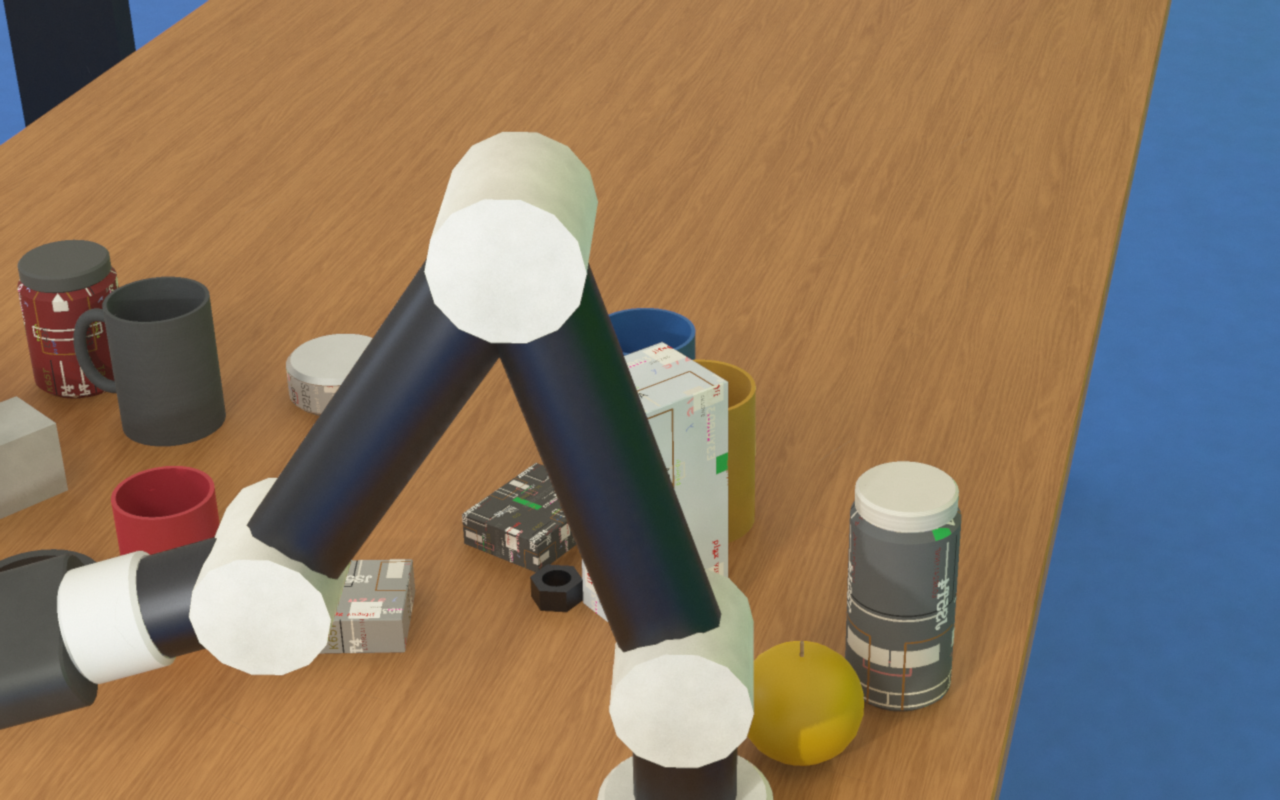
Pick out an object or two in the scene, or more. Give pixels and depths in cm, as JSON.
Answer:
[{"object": "mug", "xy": [159, 360], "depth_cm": 159.4}, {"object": "jar", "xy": [57, 310], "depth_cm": 165.6}]

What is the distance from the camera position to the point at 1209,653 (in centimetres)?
276.9

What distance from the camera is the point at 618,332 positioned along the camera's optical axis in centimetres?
159.9

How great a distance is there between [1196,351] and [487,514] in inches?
89.77

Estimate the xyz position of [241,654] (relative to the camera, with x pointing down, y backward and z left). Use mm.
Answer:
(140, -1146, 219)

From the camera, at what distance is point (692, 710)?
1.121m

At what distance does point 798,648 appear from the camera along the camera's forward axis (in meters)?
1.265

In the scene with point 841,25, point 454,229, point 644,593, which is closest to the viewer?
point 454,229

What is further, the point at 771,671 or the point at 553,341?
the point at 771,671

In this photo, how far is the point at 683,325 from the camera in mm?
1584

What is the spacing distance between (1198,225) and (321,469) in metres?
3.121

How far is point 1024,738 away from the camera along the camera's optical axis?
8.603 feet

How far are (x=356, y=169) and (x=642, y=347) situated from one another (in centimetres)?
60.5

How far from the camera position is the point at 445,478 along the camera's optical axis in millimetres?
1581

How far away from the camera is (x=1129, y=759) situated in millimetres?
2582

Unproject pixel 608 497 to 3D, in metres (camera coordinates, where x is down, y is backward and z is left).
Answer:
(0.050, -1.072, 0.016)

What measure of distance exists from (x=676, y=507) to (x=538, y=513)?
39.4 centimetres

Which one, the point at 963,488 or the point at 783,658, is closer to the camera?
the point at 783,658
